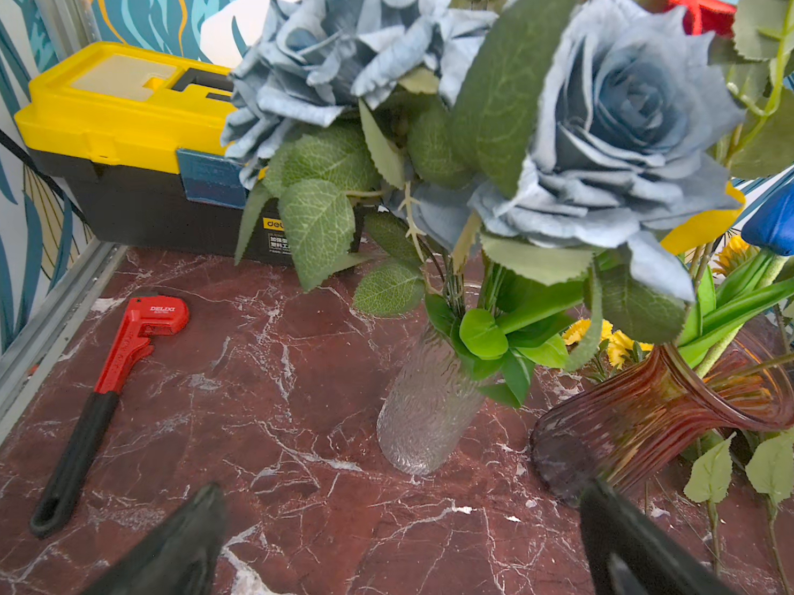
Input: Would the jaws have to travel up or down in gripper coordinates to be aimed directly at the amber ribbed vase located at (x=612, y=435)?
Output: Move the gripper down.
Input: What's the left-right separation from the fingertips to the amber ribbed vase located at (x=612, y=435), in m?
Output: About 0.190 m right.
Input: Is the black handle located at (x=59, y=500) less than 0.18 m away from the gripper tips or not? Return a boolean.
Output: False
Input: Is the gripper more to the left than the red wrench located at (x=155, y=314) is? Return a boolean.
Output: False
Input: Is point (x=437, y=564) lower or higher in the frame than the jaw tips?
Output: In the frame, point (x=437, y=564) appears lower than the jaw tips.
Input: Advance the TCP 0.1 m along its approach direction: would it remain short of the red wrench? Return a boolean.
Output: True
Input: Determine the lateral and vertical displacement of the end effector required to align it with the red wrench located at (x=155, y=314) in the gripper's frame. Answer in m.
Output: You'd move 0.270 m left and 0.112 m down.
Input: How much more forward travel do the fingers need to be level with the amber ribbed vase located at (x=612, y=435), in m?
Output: 0.173 m along the approach axis.
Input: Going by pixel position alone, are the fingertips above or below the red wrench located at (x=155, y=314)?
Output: In the photo, the fingertips are below the red wrench located at (x=155, y=314).
